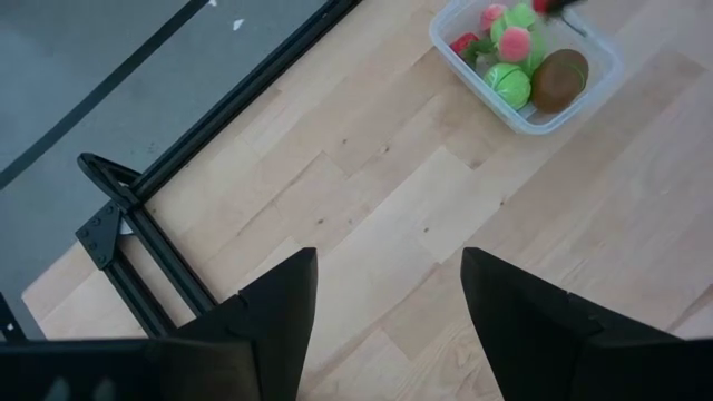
**Which direction and how far sideways to align the fingertips with the brown kiwi, in m? Answer in a sentence.**
Centering the tool tip on the brown kiwi calls for a sideways translation of 0.187 meters right.

**The brown kiwi: how far in front of the fingers, along the direction the hand points, in m? Answer in a sentence.**
The approach-axis offset between the TCP and the brown kiwi is 0.278 meters.

**For alignment with the red strawberry at (x=469, y=38), would you move the gripper left or right? Answer in a sentence.**
The side of the gripper that the red strawberry at (x=469, y=38) is on is the right.

**How far is the red strawberry at (x=469, y=38) from the tool's pointing line, up or down, in the wrist camera image, in m? Answer in a sentence.**
To bring the jaws onto the red strawberry at (x=469, y=38) vertically in the wrist view, the gripper should travel 0.092 meters up.

**The red strawberry at (x=469, y=38) — how far ahead of the fingertips along the approach axis, in m? Answer in a sentence.**
In the pointing direction, the distance still to close between the jaws and the red strawberry at (x=469, y=38) is 0.340 meters.

**Per the end effector's camera, does it need to go up or down to point at the brown kiwi? Answer in a sentence.**
In the camera picture, the jaws need to travel toward the brown kiwi by going up.

